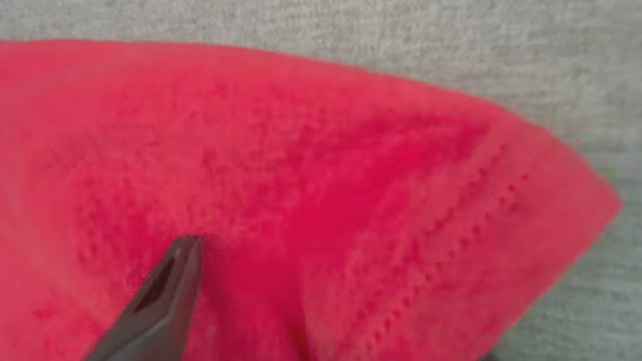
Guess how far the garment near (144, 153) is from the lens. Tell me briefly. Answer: Somewhere near 10.7 cm.
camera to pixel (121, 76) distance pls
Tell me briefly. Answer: 10.5 cm or so.
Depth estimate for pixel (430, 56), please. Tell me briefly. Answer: It's about 9.0 cm away.
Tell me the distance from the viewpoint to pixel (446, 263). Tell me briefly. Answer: The depth is 8.1 cm.
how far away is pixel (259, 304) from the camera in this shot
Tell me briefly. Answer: It's about 10.2 cm away.
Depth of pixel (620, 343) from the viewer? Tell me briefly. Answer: It's 8.3 cm away.
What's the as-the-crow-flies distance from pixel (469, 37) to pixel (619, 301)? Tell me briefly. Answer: ~5.3 cm
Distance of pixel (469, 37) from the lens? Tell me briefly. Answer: Depth: 8.8 cm.
